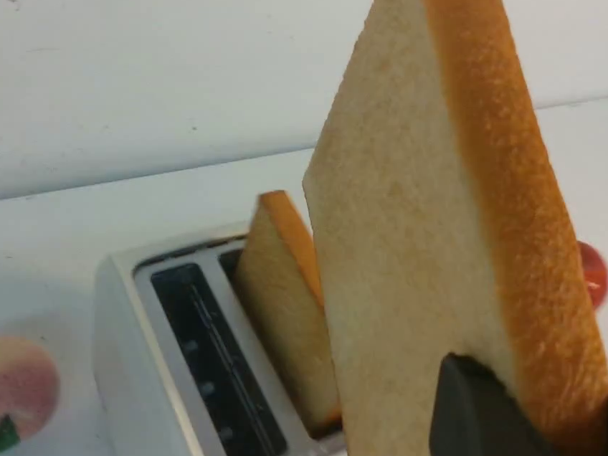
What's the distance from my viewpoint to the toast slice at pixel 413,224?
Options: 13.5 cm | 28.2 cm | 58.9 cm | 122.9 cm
13.5 cm
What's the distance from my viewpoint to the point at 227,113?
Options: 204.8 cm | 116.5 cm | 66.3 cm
66.3 cm
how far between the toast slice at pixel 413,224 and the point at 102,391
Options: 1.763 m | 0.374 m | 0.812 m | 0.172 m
0.374 m
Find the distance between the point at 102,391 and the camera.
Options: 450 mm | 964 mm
450 mm
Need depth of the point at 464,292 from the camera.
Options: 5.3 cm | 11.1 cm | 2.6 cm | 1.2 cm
11.1 cm
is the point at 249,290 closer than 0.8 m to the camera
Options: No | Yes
Yes
